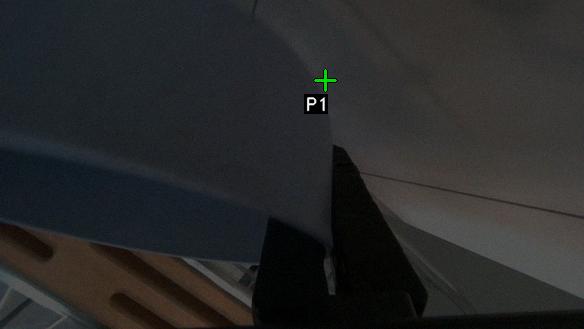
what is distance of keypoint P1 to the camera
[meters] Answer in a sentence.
The range from the camera to keypoint P1 is 0.335 meters.
